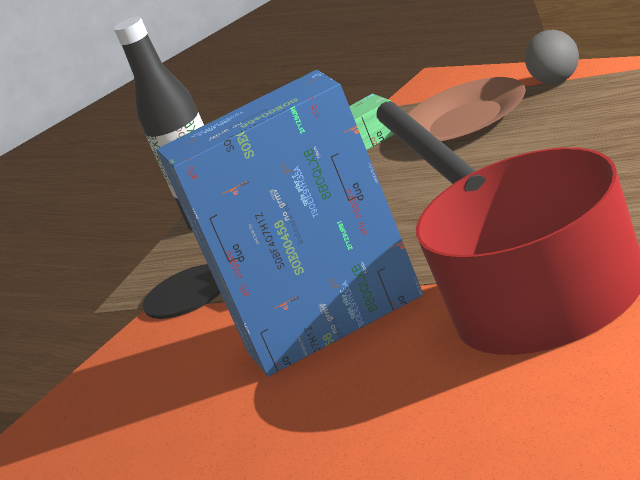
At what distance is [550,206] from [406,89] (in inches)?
20.51

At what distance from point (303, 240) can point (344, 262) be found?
4.4 cm

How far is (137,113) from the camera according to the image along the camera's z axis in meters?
1.813

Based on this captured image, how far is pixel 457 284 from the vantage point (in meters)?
1.388

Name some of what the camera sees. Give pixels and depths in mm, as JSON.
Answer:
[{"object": "plate", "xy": [468, 107], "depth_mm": 1870}, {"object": "ball", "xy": [551, 56], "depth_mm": 1813}]

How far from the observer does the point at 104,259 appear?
399.0cm

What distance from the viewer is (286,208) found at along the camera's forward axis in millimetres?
1473

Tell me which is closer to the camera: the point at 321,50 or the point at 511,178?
the point at 511,178

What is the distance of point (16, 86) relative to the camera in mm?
4917

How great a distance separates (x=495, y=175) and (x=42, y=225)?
9.681ft

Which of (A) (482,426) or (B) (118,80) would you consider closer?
(A) (482,426)

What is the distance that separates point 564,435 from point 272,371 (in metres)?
0.326

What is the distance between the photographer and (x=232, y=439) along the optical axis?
144.5 centimetres

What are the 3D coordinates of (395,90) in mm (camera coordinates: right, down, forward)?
(183, -363, 4251)

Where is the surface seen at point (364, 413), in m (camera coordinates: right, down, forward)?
(0.036, 0.139, 1.405)

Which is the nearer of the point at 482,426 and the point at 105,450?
the point at 482,426

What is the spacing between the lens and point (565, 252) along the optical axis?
4.430 feet

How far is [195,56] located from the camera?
507.7 cm
